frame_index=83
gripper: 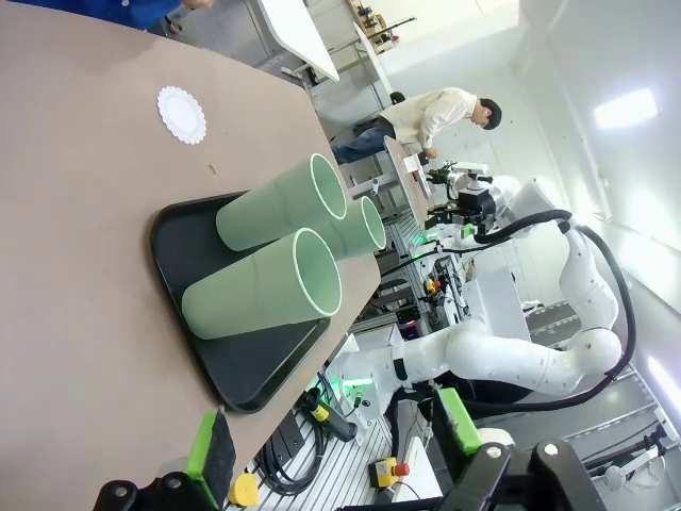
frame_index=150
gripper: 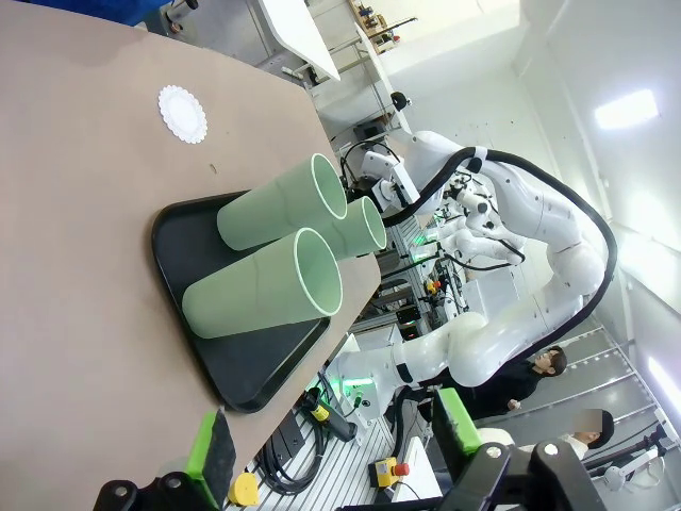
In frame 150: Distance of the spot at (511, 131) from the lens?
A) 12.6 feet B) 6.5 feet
A)
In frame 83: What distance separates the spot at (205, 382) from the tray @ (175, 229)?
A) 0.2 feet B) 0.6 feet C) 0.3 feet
B)
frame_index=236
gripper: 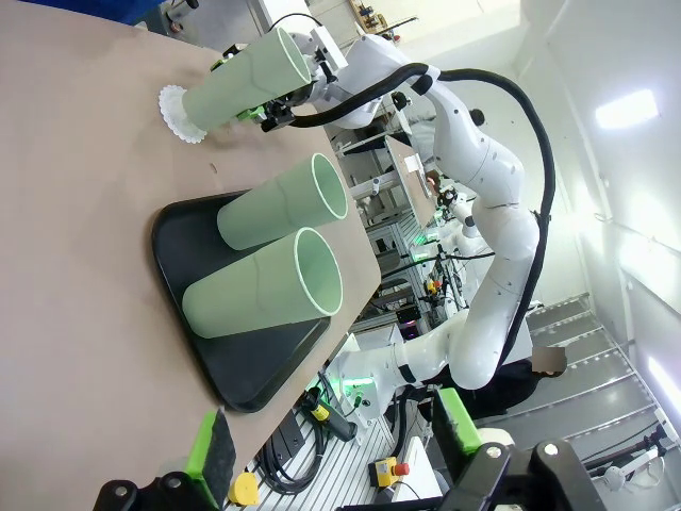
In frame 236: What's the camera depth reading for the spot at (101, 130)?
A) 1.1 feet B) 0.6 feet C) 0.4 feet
A)
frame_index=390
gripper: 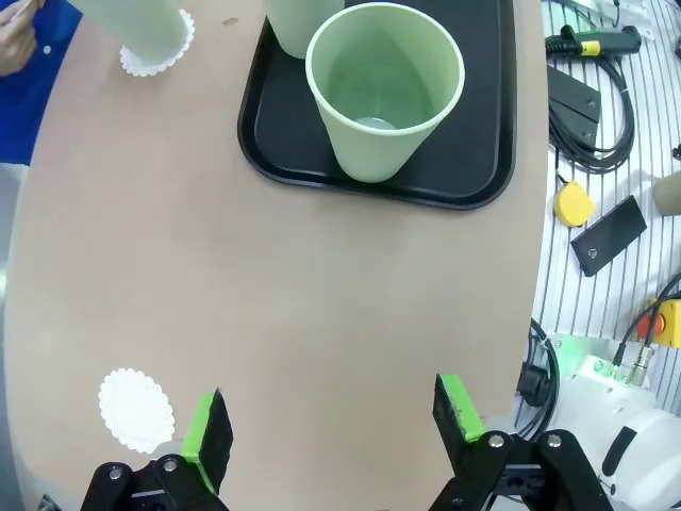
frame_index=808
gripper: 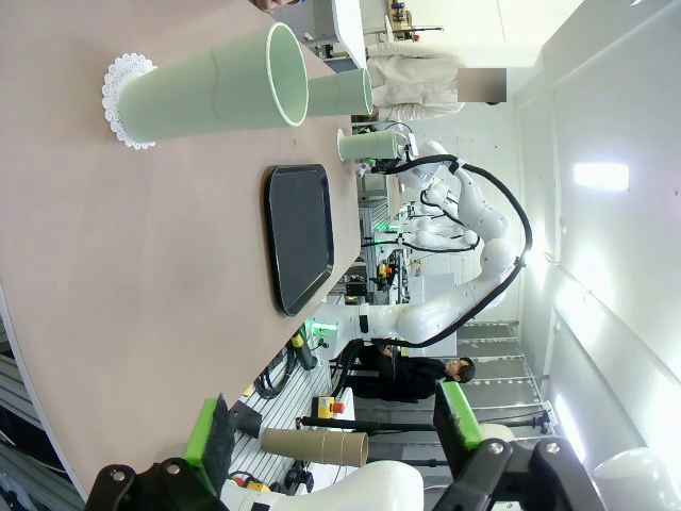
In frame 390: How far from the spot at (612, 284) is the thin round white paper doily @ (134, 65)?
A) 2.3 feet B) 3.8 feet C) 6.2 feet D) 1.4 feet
A)
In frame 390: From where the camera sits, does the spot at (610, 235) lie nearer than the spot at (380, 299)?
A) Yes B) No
B)
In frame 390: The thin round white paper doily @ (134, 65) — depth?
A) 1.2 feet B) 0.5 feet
A)
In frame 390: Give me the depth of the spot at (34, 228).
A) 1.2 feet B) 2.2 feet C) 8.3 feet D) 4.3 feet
A)
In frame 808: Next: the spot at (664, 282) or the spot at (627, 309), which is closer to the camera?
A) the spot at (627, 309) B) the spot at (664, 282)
B)
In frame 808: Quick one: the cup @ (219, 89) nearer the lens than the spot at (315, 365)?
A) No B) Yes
B)
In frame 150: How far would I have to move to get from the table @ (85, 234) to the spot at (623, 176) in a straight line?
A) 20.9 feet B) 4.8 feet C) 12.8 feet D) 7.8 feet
C)
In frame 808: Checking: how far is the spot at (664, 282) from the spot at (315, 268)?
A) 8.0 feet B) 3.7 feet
A)
